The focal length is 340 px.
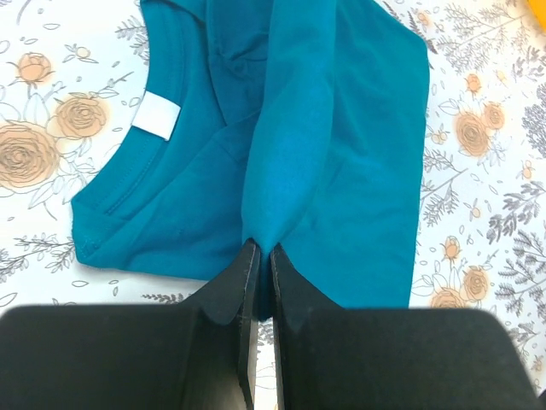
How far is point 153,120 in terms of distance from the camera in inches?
8.63

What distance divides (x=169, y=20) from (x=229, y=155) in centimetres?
10.4

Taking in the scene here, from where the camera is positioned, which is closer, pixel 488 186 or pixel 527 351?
pixel 527 351

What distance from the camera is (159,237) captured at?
0.656ft

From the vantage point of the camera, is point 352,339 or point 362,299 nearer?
point 352,339

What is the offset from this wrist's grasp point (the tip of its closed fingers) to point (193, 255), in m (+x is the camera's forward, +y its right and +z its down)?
(0.055, -0.043, 0.011)

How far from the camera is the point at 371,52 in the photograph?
0.265 meters

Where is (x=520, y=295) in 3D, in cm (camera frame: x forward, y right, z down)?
(30.5, 23.5, 8.1)

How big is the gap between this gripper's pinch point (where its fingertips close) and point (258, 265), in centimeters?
2.9

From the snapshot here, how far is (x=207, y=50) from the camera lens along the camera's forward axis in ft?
0.773

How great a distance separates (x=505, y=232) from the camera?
1.023 feet

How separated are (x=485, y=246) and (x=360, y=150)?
0.517 ft

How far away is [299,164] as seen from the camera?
145 millimetres

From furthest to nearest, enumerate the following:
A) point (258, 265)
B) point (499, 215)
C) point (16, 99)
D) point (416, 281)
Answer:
point (499, 215) → point (416, 281) → point (16, 99) → point (258, 265)

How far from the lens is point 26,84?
0.198 metres

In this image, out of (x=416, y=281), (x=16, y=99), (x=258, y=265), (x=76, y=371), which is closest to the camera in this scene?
(x=76, y=371)

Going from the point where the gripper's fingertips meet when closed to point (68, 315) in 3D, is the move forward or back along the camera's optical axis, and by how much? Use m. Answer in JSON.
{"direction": "back", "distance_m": 0.117}

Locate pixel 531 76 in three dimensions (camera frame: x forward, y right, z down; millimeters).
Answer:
(366, 293, -146)

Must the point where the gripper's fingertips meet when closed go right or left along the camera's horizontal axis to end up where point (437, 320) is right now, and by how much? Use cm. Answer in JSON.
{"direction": "right", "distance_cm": 1.8}

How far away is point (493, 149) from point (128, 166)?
33.3 centimetres

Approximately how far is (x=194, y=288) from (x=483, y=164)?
0.951ft

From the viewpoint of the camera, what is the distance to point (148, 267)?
19.7 centimetres

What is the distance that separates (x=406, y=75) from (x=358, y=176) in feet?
0.343

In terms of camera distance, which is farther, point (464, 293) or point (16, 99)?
point (464, 293)

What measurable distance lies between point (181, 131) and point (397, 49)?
0.640 ft

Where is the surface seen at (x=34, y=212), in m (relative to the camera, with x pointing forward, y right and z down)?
(0.189, -0.132, 0.002)

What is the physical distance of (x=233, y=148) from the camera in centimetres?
22.5
